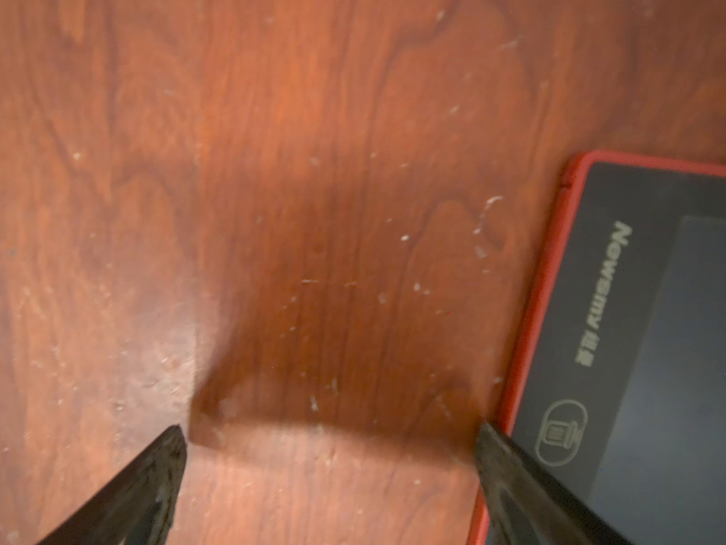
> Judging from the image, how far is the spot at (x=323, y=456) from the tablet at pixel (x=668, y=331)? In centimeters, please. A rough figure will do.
10
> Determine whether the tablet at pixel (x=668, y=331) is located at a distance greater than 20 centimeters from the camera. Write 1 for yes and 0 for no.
0
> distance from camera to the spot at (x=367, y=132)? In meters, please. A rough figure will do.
0.08
